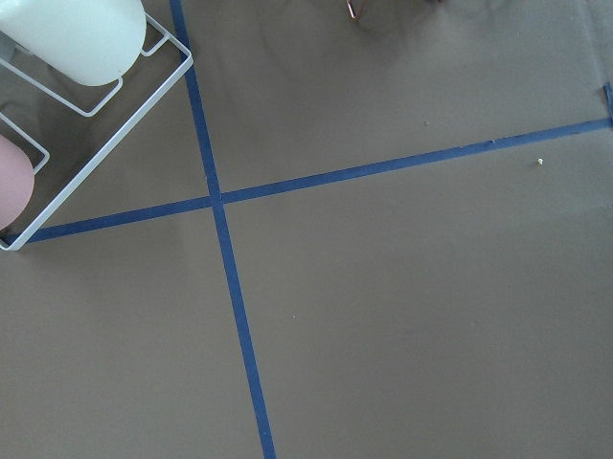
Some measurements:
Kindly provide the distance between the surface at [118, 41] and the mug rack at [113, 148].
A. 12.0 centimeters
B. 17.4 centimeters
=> A. 12.0 centimeters
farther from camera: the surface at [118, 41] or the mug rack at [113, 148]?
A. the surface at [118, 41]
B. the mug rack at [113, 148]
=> B. the mug rack at [113, 148]
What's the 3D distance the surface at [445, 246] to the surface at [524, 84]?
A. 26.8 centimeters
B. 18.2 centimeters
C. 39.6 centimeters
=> B. 18.2 centimeters
